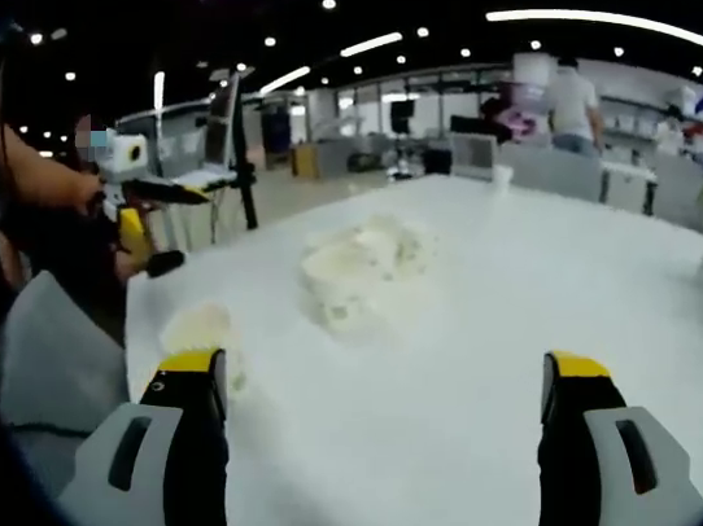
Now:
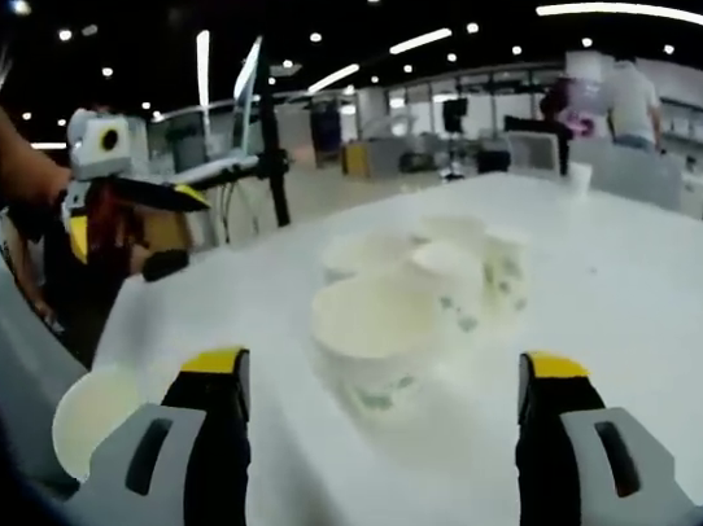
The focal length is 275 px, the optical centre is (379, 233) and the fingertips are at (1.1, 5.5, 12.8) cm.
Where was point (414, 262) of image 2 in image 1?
[368, 259]
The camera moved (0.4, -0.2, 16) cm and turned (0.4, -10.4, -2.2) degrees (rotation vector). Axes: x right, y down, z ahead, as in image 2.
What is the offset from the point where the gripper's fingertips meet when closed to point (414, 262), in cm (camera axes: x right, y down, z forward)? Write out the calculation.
Match in image 1: (368, 259)
Lens distortion: small
Corrected for the turn = (368, 259) rotated by (-0.4, 10.4, 2.2) degrees = (417, 262)
Disparity in x = 417 - 414 = 3 px, too small to triangulate
Depth by eye ≈ 19.1 cm
Right of the camera = (x - centre x) * depth / focal length = (414 - 379) * 19.1 / 275 = 2.4 cm
Down from the camera = (y - centre y) * depth / focal length = (262 - 233) * 19.1 / 275 = 2.0 cm
Offset = (right, down, depth) - fingertips = (2.4, 2.0, 19.1) - (1.1, 5.5, 12.8) = (1.3, -3.5, 6.3) cm
Between the fingers? no
